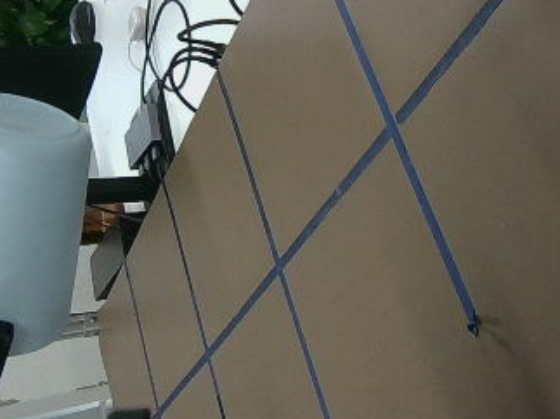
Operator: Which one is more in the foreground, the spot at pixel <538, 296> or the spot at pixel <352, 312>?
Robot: the spot at pixel <538, 296>
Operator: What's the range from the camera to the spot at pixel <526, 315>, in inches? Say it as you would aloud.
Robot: nineteen inches
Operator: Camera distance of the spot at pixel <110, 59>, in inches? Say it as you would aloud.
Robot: sixty inches
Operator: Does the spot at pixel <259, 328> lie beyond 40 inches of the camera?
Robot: no
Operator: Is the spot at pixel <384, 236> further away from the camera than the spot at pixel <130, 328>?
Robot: no
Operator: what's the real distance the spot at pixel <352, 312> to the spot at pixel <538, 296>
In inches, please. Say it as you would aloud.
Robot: nine inches
